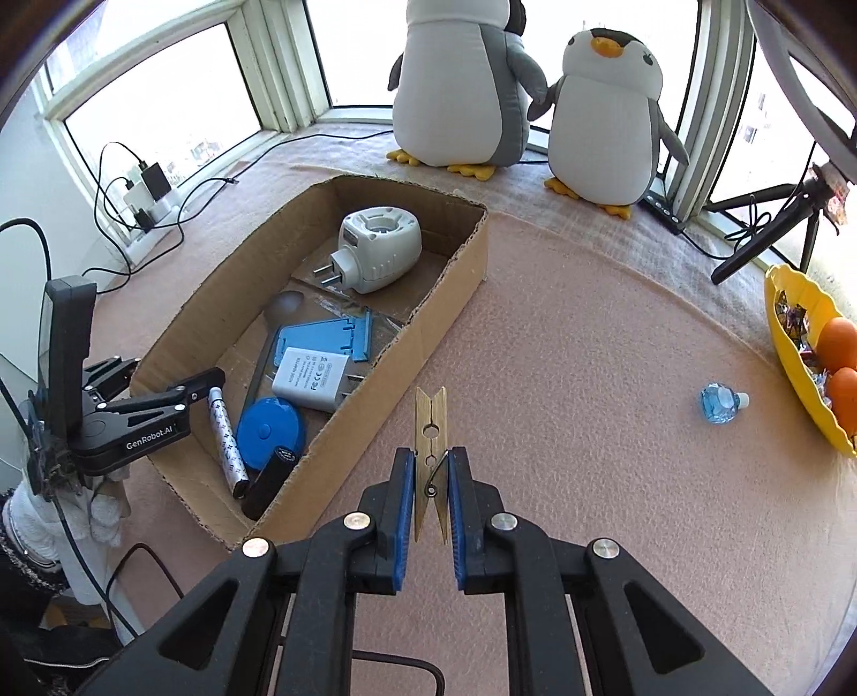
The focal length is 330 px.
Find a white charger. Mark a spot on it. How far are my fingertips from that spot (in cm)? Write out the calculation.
Where the fingertips would meet: pixel (432, 463), depth ≈ 12.9 cm
White charger: pixel (310, 378), depth ≈ 19.6 cm
Forward = object depth - fingertip depth = 19.6 - 12.9 = 6.7 cm
Right of the fingertips ≈ -7.5 cm
Down from the fingertips ≈ -3.3 cm
Total distance = sqrt(forward^2 + right^2 + down^2) = sqrt(6.7^2 + (-7.5)^2 + (-3.3)^2) = 10.6 cm
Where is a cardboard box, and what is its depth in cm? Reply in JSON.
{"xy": [218, 327], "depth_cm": 23.2}
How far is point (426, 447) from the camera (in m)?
0.119
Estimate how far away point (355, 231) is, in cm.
20.9
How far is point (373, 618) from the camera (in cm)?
15.2
